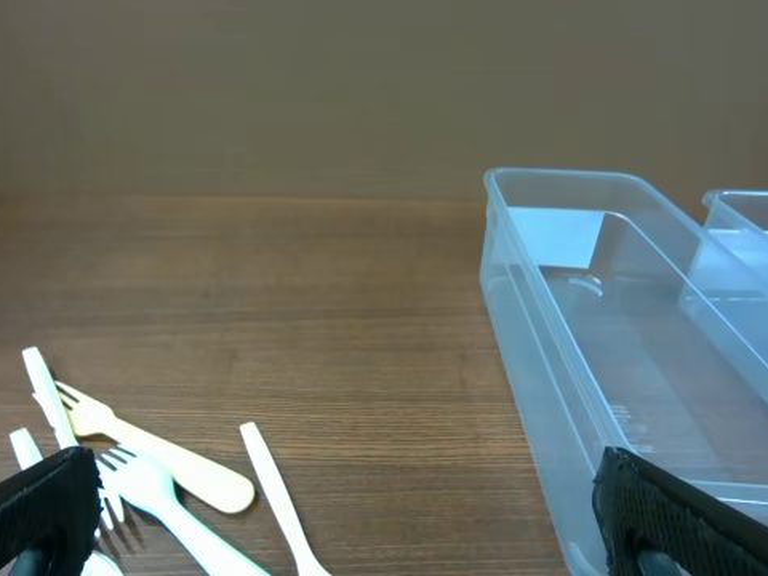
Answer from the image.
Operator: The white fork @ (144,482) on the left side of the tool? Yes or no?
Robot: yes
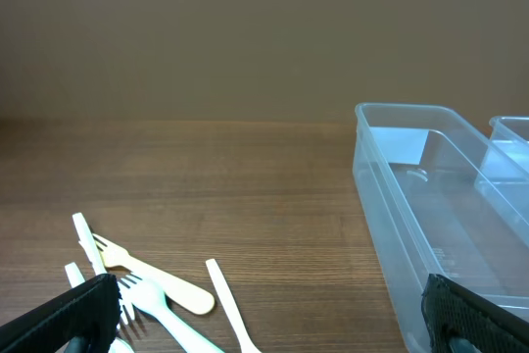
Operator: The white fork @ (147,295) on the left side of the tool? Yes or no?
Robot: yes
